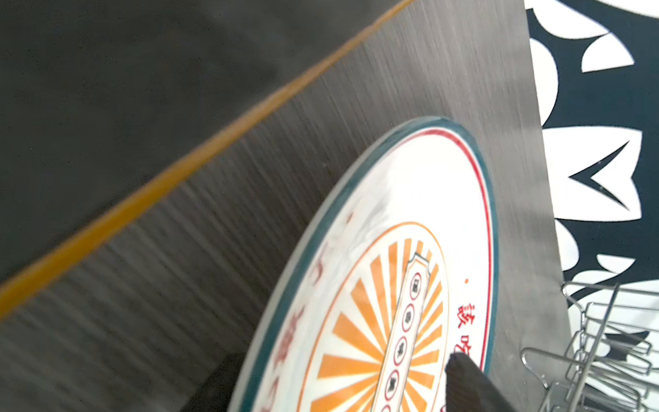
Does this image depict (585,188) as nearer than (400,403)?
No

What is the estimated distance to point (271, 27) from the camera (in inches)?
2.41

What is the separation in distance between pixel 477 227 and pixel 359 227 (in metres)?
0.100

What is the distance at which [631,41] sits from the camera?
10.02 inches

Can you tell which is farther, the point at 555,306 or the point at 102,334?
the point at 555,306

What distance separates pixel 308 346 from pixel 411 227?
0.219 ft

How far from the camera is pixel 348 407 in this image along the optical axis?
130mm

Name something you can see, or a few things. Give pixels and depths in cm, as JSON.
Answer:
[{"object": "black square plate", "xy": [113, 53], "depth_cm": 4.6}]

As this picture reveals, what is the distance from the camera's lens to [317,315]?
0.109 meters

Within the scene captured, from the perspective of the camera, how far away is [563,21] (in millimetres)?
273

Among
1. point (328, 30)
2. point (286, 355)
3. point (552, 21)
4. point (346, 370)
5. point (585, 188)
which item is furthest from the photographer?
point (585, 188)

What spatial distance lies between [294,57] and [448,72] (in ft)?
0.490

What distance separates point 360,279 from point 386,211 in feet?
0.087

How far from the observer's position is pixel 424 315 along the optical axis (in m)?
0.170

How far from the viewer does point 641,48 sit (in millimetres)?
254

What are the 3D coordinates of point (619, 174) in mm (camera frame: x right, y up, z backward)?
(301, 31, -330)

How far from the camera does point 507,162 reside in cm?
25.7

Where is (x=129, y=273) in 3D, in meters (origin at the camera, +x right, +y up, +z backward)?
(-0.052, -0.016, -0.091)
